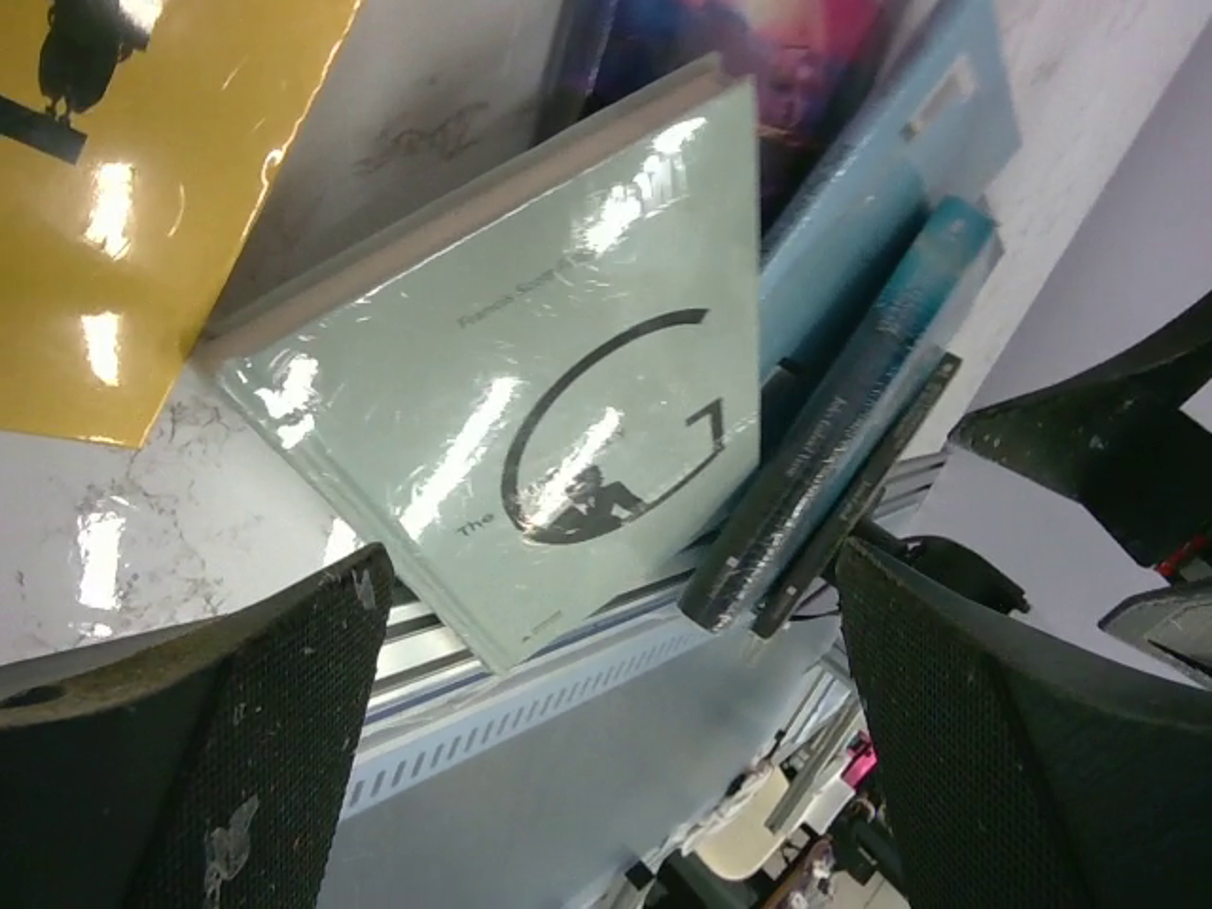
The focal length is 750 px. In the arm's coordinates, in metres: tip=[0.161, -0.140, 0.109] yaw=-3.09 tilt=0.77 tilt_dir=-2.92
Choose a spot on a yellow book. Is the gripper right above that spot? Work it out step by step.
Yellow book: at (154, 112)
Spot straight below the gripper: (406, 383)
Offset right in the picture ≈ -0.027 m
Offset up in the picture ≈ 0.070 m
Picture right, in the arm's axes = (cos(yaw), sin(yaw)) = (cos(-3.09), sin(-3.09)) = (-0.999, -0.052)
Picture up, in the arm's axes = (-sin(yaw), cos(yaw)) = (0.052, -0.999)
Move = offset right · picture right + offset up · picture up = -0.027 · (-0.999, -0.052) + 0.070 · (0.052, -0.999) = (0.031, -0.069) m
New position = tip + move = (0.161, -0.140) + (0.031, -0.069) = (0.192, -0.209) m
Length of the move = √(0.031² + (-0.069)²) = 0.076 m
Lined up (within 0.02 m)? 0.076 ≥ 0.02, so no
